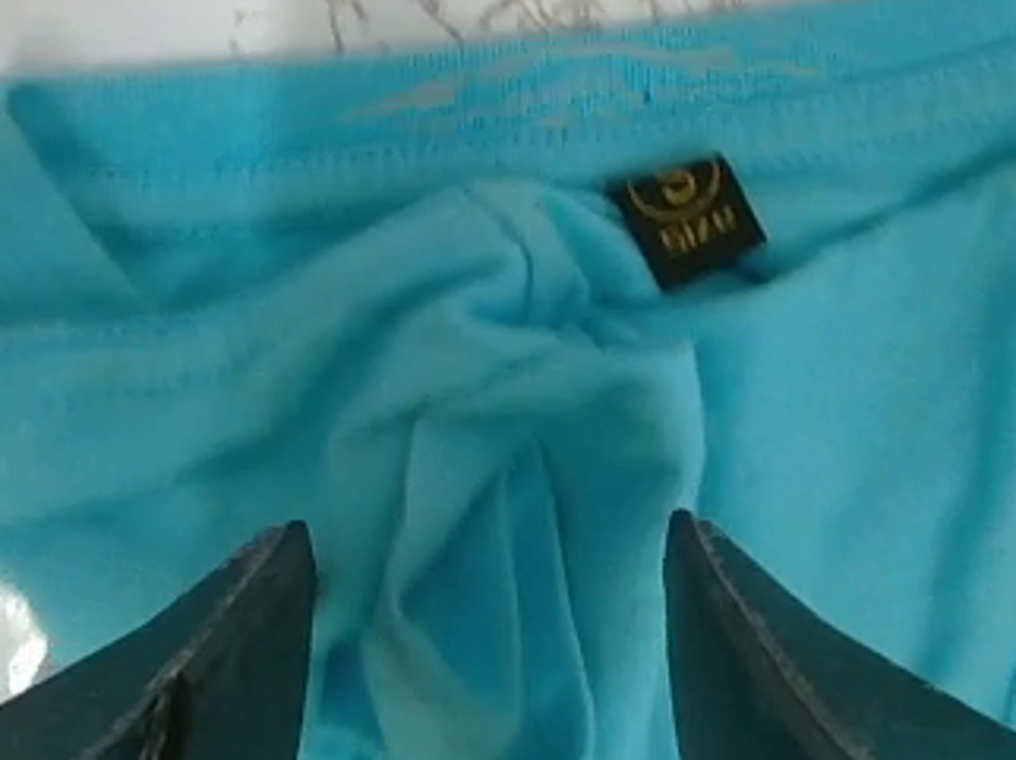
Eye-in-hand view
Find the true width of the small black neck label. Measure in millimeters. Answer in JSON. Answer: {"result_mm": 16}
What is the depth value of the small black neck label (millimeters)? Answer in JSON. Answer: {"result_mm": 171}
